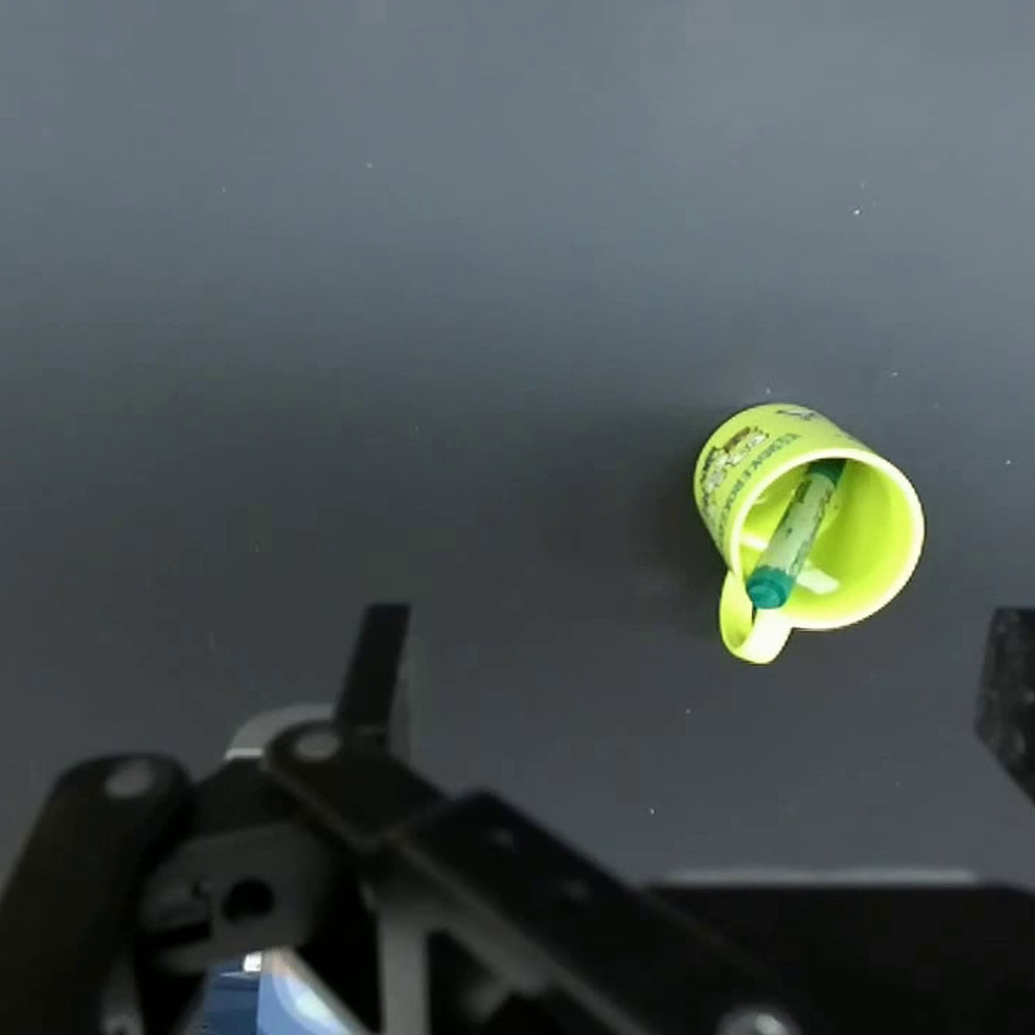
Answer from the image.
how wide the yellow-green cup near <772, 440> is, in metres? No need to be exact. Roughly 0.09 m.
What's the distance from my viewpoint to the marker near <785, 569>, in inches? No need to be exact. About 18 in.
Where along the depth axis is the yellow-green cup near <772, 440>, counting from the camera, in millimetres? Estimated at 490 mm.
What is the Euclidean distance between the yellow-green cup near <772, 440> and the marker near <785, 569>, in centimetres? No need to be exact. The distance is about 6 cm.
